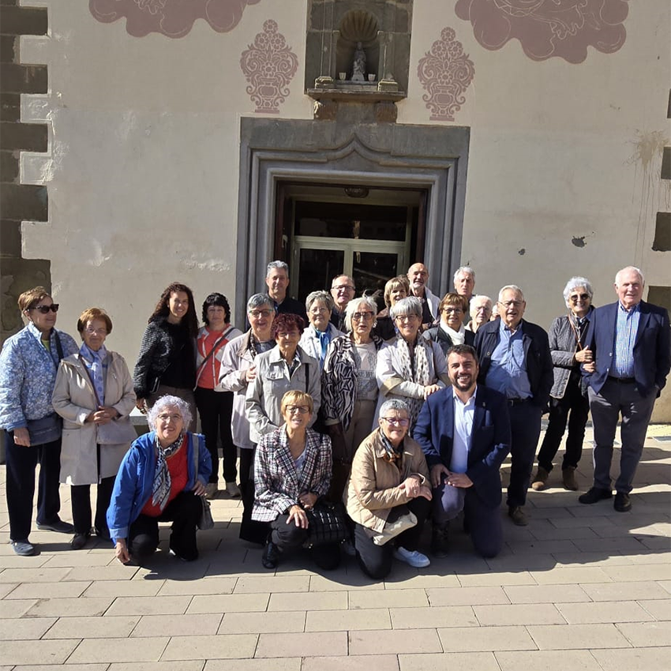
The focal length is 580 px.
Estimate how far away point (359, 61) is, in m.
5.449
